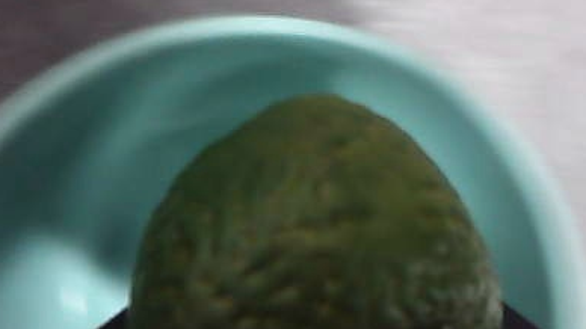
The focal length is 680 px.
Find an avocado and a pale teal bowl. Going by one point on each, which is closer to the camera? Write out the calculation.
Avocado: at (316, 308), depth ≈ 7.7 cm
Pale teal bowl: at (14, 248), depth ≈ 13.5 cm
Compare the depths: 7.7 < 13.5
Closer: avocado
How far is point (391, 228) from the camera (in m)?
0.08
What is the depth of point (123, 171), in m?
0.15
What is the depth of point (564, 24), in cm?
19.7
